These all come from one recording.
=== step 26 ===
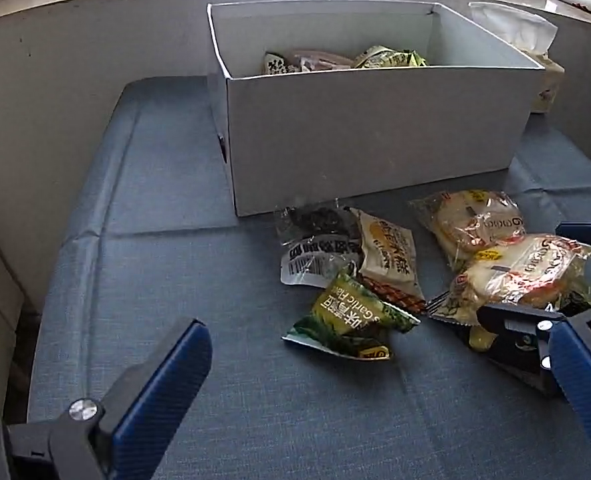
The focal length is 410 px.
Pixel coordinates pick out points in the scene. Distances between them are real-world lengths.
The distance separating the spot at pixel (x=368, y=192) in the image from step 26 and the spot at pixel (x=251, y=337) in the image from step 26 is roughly 16.9cm.
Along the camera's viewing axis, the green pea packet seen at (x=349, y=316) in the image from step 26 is 23.5cm out.
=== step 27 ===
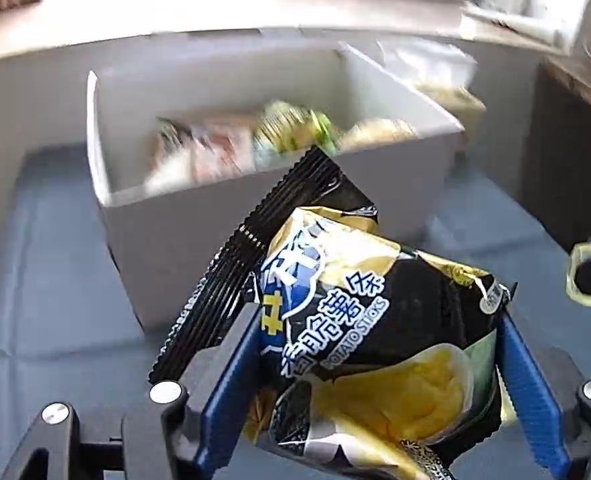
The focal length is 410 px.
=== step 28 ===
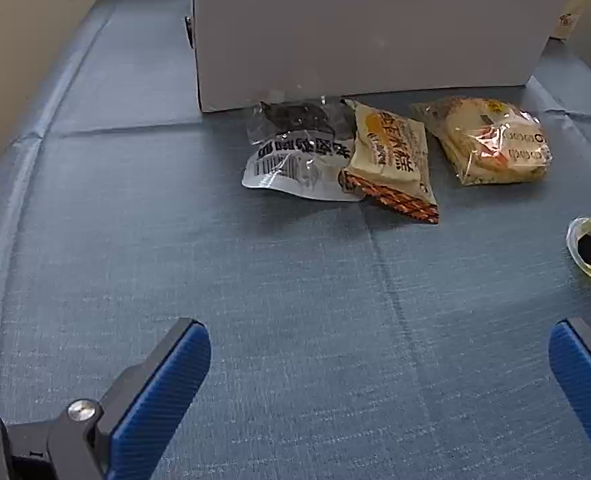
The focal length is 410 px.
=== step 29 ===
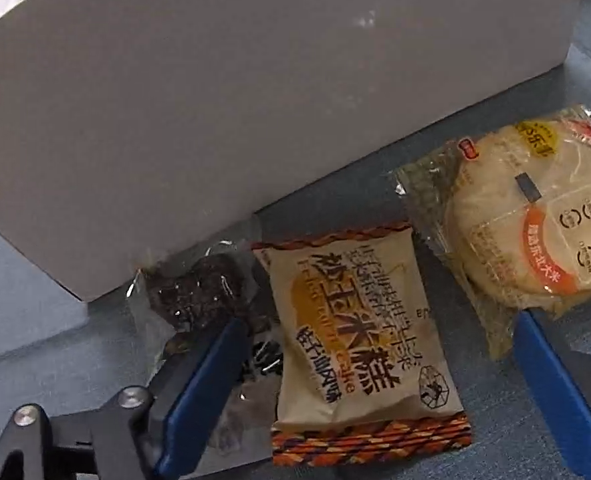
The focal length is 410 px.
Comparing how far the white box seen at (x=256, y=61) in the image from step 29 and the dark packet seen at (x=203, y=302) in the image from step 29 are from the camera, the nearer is the white box.
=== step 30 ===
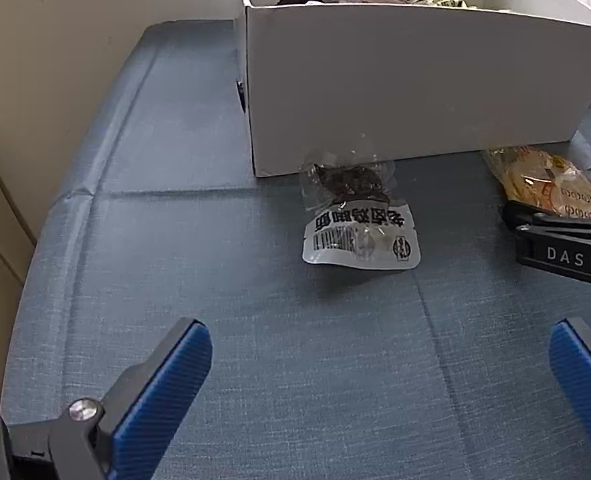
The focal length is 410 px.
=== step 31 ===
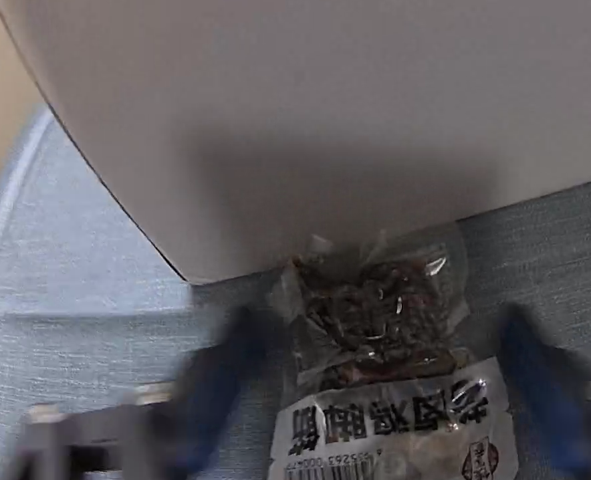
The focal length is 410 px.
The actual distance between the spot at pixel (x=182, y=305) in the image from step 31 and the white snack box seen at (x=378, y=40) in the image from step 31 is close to 10.8cm.
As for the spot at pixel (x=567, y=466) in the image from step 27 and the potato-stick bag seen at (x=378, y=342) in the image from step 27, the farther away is the potato-stick bag seen at (x=378, y=342) in the image from step 27.
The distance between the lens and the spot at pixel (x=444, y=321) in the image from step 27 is 10.1cm.
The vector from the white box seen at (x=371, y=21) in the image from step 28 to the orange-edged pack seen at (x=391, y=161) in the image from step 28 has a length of 9.7cm.
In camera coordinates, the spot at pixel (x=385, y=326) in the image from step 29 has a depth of 11.8cm.
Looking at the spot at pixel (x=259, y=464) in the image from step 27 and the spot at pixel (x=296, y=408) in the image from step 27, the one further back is the spot at pixel (x=259, y=464) in the image from step 27.
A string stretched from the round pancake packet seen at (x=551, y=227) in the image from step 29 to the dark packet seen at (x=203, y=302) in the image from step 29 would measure 12.3cm.
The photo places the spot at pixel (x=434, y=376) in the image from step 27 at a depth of 9.6cm.
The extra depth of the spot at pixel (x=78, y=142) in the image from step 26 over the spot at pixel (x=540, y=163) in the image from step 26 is 17.1cm.
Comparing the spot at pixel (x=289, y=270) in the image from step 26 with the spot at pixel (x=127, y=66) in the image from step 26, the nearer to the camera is the spot at pixel (x=289, y=270) in the image from step 26.
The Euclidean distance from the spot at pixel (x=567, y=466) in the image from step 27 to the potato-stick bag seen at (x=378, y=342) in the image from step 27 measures 5.4cm.
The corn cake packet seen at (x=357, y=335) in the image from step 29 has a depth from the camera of 11.7cm.
